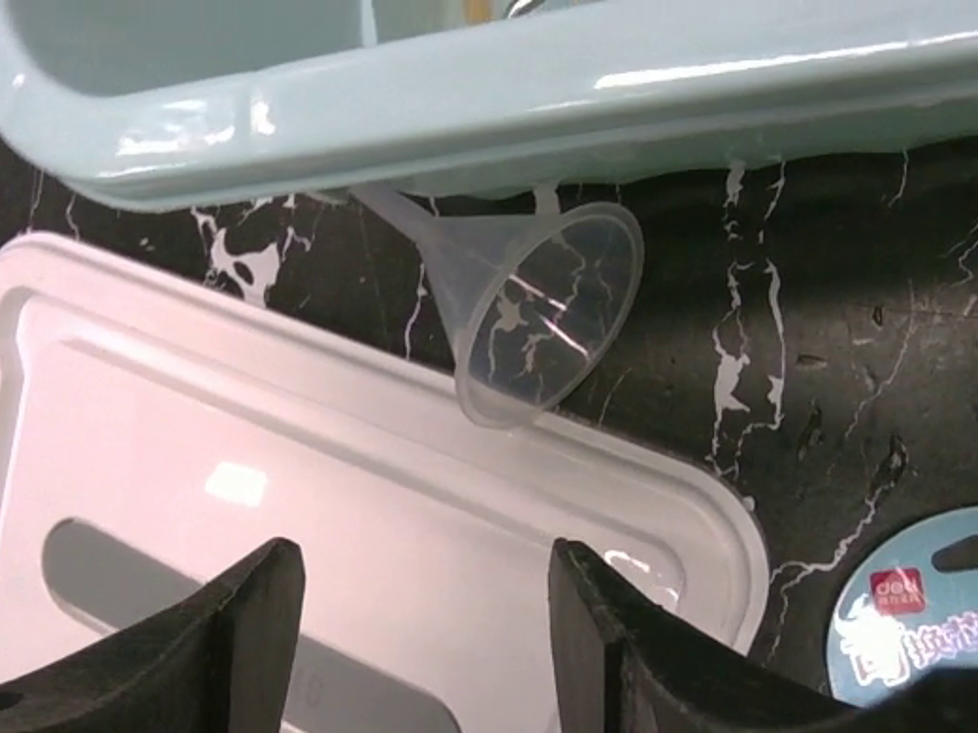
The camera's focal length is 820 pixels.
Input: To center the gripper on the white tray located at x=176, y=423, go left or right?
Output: The white tray located at x=176, y=423? left.
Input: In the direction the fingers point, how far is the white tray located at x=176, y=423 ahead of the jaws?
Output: Roughly 102 millimeters.
